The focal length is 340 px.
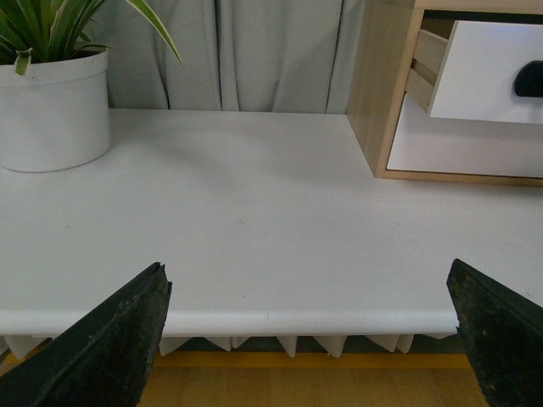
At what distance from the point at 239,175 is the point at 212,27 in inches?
11.36

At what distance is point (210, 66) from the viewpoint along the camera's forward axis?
24.02 inches

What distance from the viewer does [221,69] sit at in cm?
61.6

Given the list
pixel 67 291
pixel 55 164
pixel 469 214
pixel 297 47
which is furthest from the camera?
pixel 297 47

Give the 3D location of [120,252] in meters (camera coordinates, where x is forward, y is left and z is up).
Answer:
(0.322, 0.144, -0.042)

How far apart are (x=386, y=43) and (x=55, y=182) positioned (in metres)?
0.461

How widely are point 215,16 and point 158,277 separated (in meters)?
0.587

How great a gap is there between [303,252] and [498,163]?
298mm

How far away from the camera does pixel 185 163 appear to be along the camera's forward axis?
48.4 centimetres

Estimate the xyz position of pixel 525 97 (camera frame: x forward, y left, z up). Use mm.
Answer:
(308, -234, 102)

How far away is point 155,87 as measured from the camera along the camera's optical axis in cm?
63.5

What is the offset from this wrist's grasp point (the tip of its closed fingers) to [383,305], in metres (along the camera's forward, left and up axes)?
(0.172, -0.081, -0.061)

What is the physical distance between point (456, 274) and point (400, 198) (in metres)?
0.335

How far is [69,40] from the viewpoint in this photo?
0.405 metres

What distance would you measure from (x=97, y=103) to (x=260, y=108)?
312mm

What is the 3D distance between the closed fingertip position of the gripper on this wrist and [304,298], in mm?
186

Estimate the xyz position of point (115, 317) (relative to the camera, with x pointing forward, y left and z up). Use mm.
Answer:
(73, 34, -24)

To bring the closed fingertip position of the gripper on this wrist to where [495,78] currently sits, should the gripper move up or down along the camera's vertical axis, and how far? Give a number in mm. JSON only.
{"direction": "up", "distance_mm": 135}

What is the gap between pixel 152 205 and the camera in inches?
15.30

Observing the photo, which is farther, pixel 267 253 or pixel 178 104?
pixel 178 104

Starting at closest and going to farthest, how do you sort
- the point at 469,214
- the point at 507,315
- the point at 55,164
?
the point at 507,315 < the point at 469,214 < the point at 55,164

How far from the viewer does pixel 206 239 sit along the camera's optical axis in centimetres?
34.0

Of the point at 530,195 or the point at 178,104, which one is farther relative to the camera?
the point at 178,104

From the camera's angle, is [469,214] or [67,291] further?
[469,214]

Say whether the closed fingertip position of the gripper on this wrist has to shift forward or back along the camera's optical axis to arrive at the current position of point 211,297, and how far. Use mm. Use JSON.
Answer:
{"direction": "forward", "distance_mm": 176}

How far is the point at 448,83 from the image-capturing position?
305 millimetres

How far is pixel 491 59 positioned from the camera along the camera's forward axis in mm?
294
